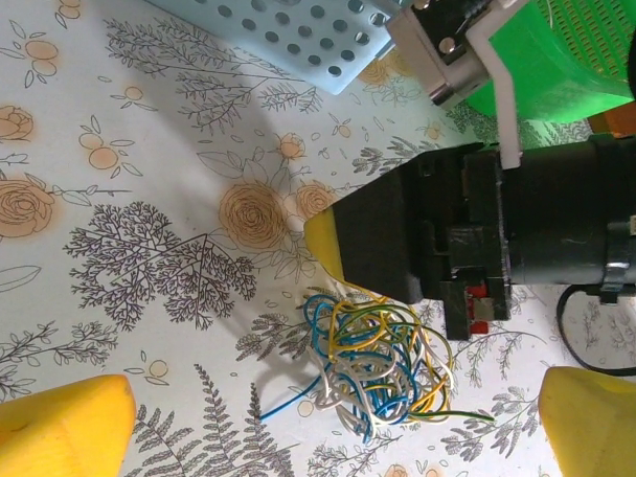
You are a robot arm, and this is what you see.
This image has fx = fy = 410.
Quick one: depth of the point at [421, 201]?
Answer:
166 mm.
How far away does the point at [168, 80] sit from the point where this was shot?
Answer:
227 mm.
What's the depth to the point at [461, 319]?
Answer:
144 mm.
